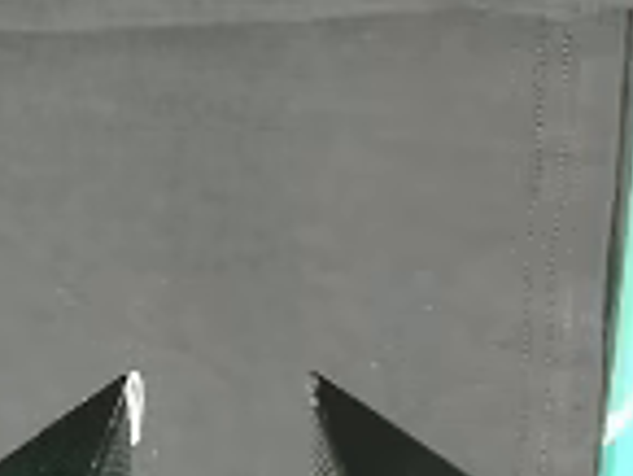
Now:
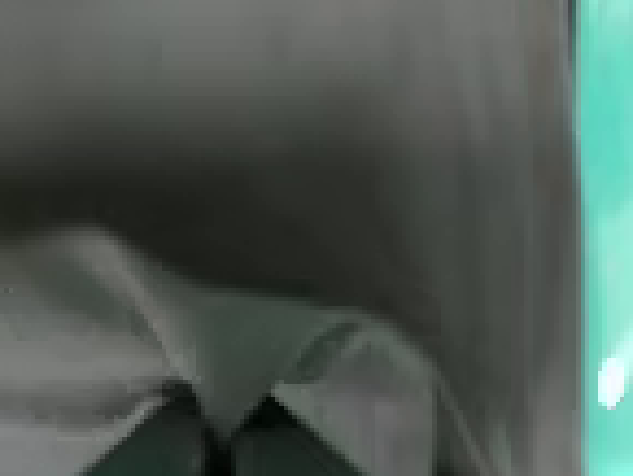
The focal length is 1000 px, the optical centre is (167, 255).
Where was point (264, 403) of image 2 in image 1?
on the gripper
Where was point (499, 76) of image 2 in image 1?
out of view
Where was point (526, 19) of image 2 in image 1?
out of view
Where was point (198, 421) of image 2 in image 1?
on the gripper
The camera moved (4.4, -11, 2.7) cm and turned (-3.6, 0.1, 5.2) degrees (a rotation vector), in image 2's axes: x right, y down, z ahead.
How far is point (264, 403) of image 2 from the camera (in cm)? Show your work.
In image 1: it moves with the camera, so can't triangulate
Depth by eye ≈ 15.3 cm
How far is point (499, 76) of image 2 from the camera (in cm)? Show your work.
In image 1: out of view, so can't triangulate
Depth by eye ≈ 22.4 cm
